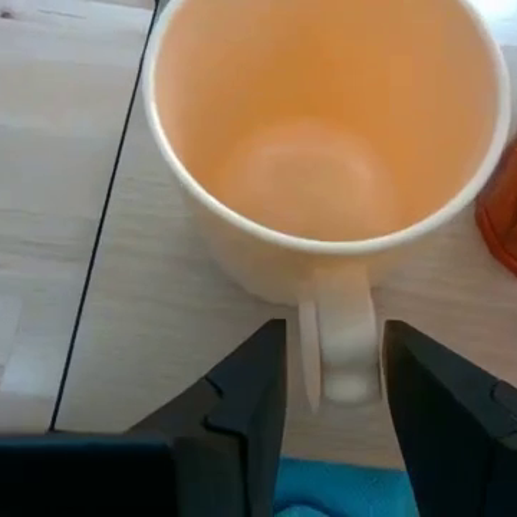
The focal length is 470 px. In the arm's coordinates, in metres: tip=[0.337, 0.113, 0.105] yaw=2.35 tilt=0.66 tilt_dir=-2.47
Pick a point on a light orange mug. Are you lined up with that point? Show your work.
Light orange mug: at (326, 160)
Going straight down, the gripper lands at: (343, 342)
Gap right in the image ≈ 0.003 m
Gap up in the image ≈ 0.073 m
Image right, in the arm's axes = (cos(yaw), sin(yaw)) = (cos(2.35), sin(2.35)) = (-0.703, 0.711)
Image up, in the arm's axes = (-sin(yaw), cos(yaw)) = (-0.711, -0.703)
Move = gap right × image right + gap up × image up = 0.003 × (-0.703, 0.711) + 0.073 × (-0.711, -0.703) = (-0.054, -0.049) m
Target = tip + move = (0.337, 0.113) + (-0.054, -0.049) = (0.283, 0.064) m
Distance to move = √((-0.054)² + (-0.049)²) = 0.073 m
Lined up (within 0.02 m)? 0.073 ≥ 0.02, so no
